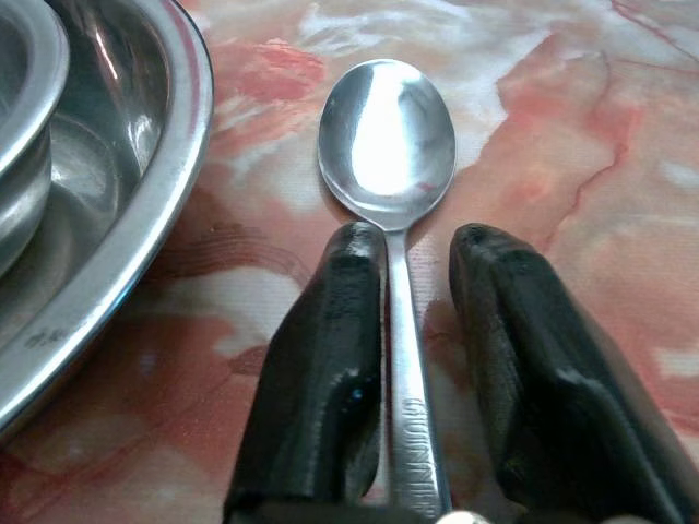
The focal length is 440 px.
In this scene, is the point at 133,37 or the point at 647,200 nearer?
the point at 133,37

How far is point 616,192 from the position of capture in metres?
0.137

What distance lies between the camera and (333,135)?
0.145m

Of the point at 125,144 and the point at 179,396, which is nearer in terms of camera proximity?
the point at 179,396

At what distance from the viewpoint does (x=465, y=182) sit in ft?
0.437

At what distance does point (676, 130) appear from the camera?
0.158 metres

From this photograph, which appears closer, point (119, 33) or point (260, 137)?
point (119, 33)

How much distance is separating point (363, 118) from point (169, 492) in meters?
0.115

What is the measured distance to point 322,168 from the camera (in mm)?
135

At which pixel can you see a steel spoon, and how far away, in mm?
(388,131), 141 mm

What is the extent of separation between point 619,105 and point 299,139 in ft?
0.406

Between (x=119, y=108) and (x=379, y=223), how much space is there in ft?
0.260

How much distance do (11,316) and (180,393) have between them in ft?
0.149

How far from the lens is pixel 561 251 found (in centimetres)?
12.1

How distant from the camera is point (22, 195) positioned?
7.9 cm

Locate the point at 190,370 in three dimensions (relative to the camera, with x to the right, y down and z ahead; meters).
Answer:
(-0.035, 0.025, 0.097)

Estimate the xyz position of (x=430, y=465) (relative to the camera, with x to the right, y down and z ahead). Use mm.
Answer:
(15, 38, 80)

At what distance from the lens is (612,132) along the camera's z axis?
0.510 feet
